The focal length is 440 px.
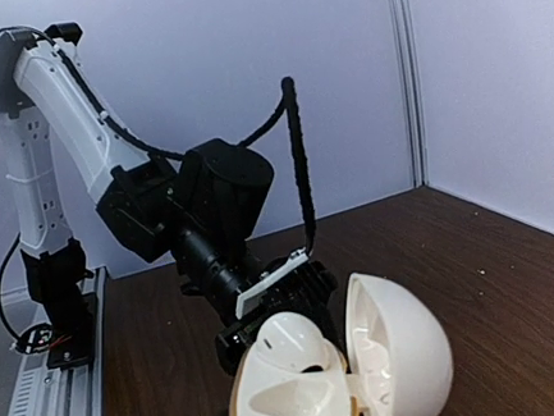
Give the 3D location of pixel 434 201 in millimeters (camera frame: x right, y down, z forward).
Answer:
(319, -12, 842)

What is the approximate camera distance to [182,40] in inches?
29.02

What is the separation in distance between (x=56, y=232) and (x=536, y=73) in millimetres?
754

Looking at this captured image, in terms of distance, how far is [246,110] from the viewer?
0.815 meters

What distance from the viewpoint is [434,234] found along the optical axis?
2.310 ft

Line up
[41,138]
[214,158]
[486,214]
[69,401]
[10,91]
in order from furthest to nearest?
1. [486,214]
2. [41,138]
3. [69,401]
4. [10,91]
5. [214,158]

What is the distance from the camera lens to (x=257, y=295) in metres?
0.311

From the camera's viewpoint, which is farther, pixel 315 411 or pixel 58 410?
pixel 58 410

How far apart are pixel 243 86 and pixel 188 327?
0.457 m

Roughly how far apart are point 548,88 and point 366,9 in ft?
1.408

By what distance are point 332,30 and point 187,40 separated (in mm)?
296

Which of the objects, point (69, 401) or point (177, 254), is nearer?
point (177, 254)

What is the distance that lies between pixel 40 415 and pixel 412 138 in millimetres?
893

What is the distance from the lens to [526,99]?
0.629 m

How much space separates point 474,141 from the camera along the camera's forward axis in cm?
78.5

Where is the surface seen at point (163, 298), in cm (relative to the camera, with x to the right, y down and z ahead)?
(-18.0, 14.4, 66.1)

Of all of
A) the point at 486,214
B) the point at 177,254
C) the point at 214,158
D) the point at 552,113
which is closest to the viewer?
the point at 214,158

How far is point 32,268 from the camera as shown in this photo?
0.512 m

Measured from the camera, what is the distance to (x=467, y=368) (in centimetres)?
40.3

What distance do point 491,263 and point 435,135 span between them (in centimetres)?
39.6

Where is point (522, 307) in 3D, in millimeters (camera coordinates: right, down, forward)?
(303, 125, 469)

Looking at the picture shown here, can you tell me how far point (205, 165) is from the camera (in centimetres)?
31.9

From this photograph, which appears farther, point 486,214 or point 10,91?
point 486,214
